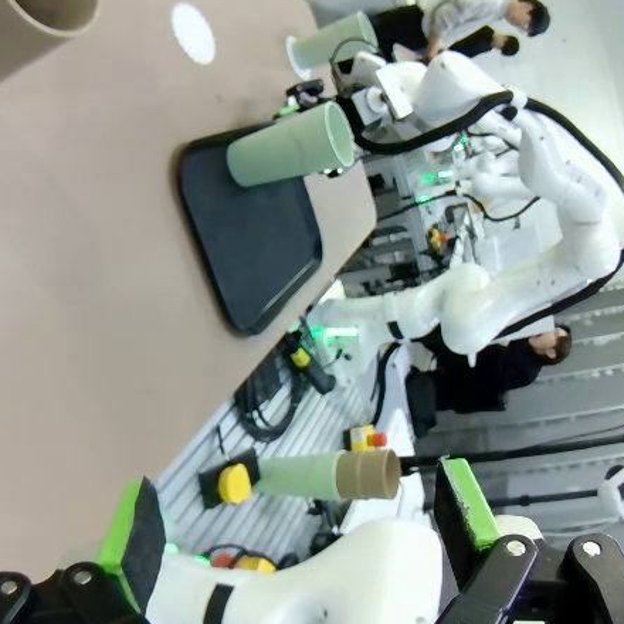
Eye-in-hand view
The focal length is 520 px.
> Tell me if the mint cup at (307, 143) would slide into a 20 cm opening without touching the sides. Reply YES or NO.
YES.
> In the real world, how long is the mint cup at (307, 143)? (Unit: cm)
around 17.5 cm
